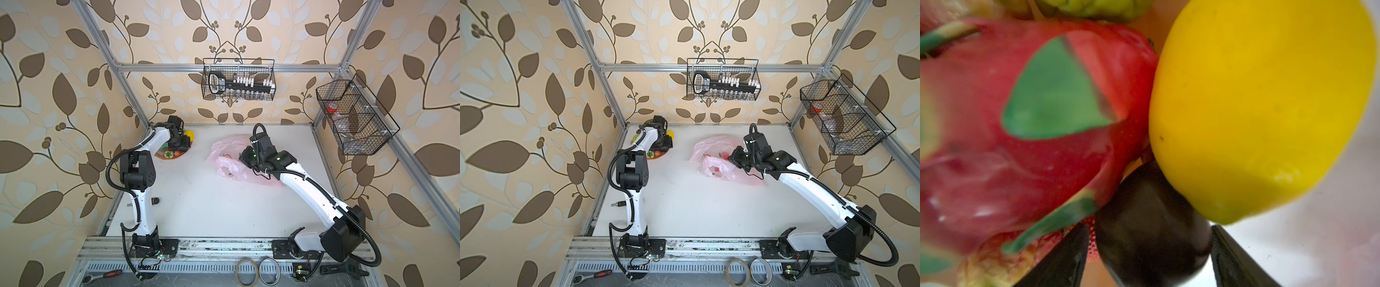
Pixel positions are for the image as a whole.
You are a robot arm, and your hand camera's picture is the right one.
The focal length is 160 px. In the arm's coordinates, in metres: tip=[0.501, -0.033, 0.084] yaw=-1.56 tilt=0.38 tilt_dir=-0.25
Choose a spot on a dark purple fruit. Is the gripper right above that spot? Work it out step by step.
Dark purple fruit: pixel (1151, 223)
Spot straight below the gripper: (1148, 236)
Offset right in the image ≈ -0.002 m
Offset up in the image ≈ 0.024 m
Image right, in the arm's axes = (cos(yaw), sin(yaw)) = (cos(-1.56), sin(-1.56)) = (0.011, -1.000)
Image up, in the arm's axes = (-sin(yaw), cos(yaw)) = (1.000, 0.011)
Move = offset right * image right + offset up * image up = -0.002 * (0.011, -1.000) + 0.024 * (1.000, 0.011) = (0.024, 0.002) m
New position = tip + move = (0.501, -0.033) + (0.024, 0.002) = (0.525, -0.031) m
Distance to move = sqrt(0.024^2 + 0.002^2) = 0.024 m
Lined up (within 0.02 m)? 0.024 >= 0.02, so no
